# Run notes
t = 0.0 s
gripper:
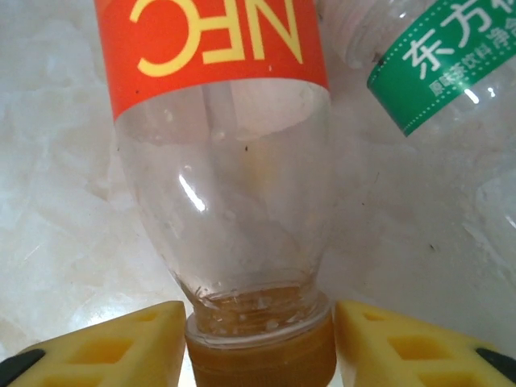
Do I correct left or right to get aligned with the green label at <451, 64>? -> right
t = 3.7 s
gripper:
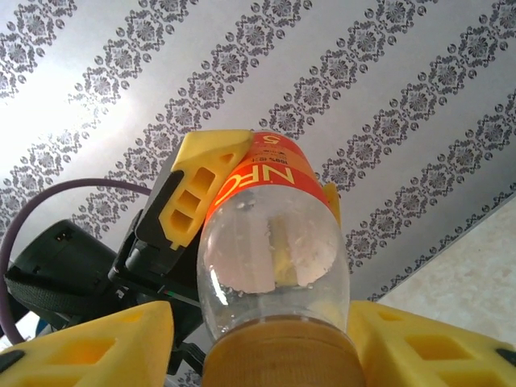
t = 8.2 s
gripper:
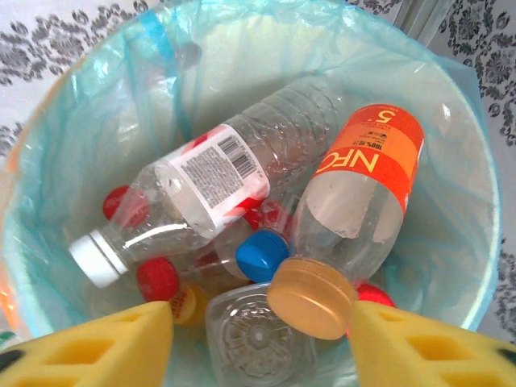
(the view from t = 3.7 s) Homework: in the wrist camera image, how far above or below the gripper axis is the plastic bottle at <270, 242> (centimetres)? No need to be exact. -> 2cm up
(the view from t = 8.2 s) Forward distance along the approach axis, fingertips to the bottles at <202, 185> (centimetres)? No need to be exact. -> about 10cm
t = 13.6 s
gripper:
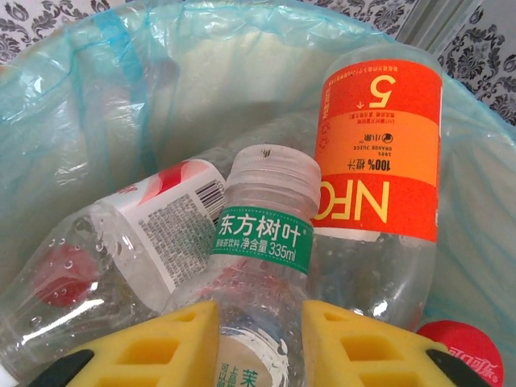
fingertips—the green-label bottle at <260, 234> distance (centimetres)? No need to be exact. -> about 3cm
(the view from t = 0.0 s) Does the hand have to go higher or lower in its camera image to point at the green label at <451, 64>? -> up
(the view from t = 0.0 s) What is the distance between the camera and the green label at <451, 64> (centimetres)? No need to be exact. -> about 7cm
